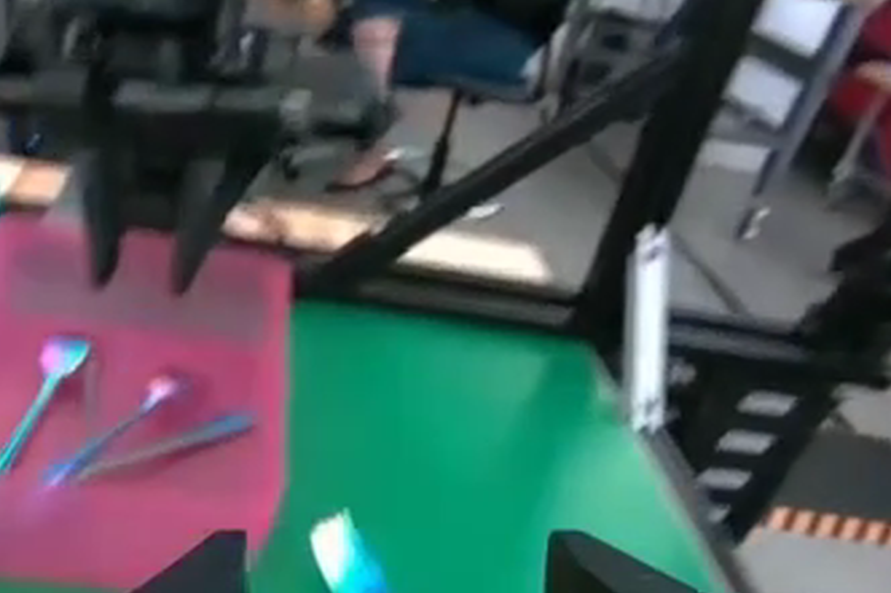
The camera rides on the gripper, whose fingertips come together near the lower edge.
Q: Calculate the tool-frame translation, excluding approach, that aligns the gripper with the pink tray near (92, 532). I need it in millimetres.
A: Left: 110 millimetres / down: 120 millimetres.
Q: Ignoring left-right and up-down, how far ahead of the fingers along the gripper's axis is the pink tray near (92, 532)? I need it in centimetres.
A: Around 24.1 centimetres.
